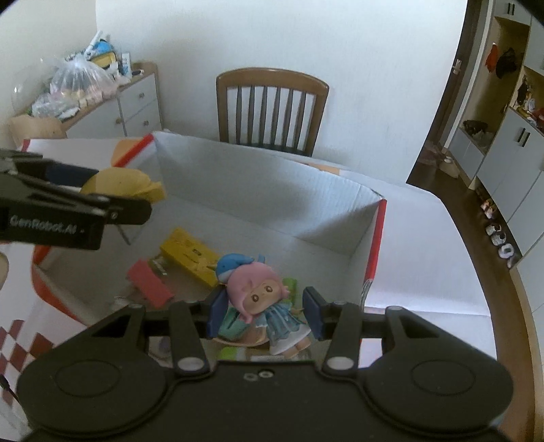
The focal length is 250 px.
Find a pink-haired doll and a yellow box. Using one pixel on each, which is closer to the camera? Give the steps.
Pink-haired doll: at (255, 290), depth ≈ 12.9 cm
Yellow box: at (186, 251), depth ≈ 24.9 cm
Compare the depths: 12.9 < 24.9
Answer: pink-haired doll
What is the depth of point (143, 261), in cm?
23.1
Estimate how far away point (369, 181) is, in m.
0.435
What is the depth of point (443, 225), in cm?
37.9
